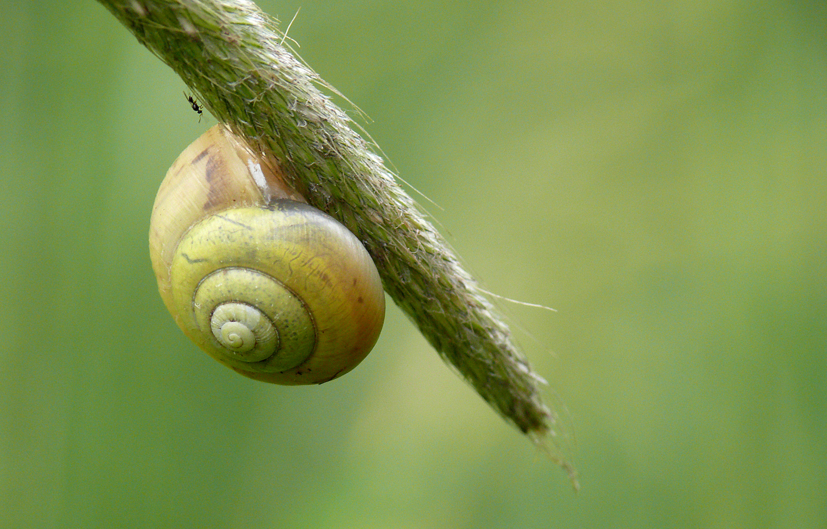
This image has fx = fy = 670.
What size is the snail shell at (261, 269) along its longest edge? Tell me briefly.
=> Roughly 1.9cm at its longest.
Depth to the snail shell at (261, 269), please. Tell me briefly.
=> That's 4.7cm.
